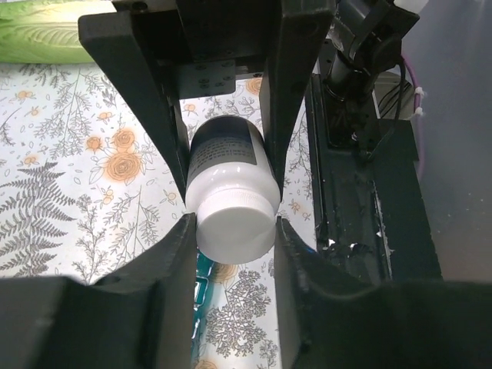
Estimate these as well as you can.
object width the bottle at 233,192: 2 inches.
